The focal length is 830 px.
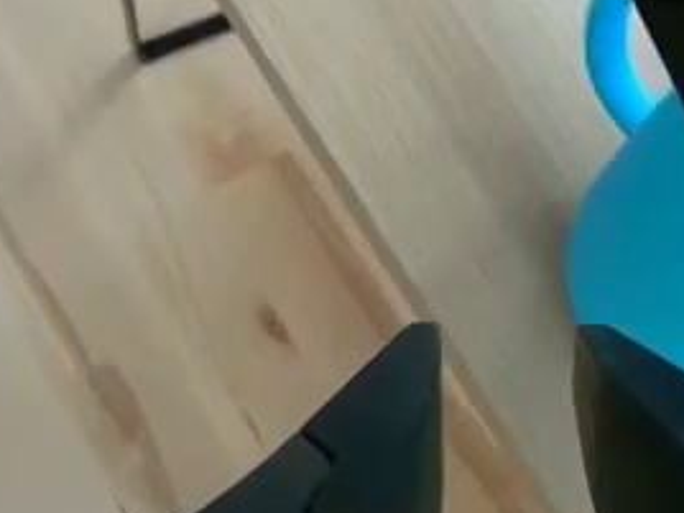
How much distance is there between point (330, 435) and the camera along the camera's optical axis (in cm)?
7.3

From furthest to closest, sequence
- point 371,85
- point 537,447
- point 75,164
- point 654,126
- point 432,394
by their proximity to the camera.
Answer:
point 75,164 > point 371,85 > point 537,447 > point 654,126 > point 432,394

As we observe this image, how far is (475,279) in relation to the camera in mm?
216

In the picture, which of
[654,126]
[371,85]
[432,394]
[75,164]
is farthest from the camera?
[75,164]

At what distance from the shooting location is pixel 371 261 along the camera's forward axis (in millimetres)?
371

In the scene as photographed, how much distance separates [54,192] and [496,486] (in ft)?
0.73

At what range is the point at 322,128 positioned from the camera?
22.5 cm

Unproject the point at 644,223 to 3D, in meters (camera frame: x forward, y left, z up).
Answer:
(0.162, -0.061, 0.007)

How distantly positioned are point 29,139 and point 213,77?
0.08 meters

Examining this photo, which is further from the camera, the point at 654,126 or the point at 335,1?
the point at 335,1

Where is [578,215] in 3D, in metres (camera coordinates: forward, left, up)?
(0.210, -0.061, 0.011)

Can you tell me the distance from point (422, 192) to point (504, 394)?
0.187ft

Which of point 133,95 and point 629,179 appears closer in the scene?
point 629,179

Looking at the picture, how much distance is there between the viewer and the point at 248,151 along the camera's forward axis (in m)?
0.38

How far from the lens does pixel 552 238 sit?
8.72 inches

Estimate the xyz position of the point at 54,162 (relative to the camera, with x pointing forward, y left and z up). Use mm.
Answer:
(370, 121, 41)

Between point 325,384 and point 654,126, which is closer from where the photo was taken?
point 654,126

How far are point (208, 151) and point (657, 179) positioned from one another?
0.838ft

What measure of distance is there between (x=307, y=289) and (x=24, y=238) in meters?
0.12

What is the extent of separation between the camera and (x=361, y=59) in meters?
0.23

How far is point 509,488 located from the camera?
345mm

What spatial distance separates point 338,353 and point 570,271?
0.539ft

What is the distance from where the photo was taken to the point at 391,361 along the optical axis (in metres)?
0.09
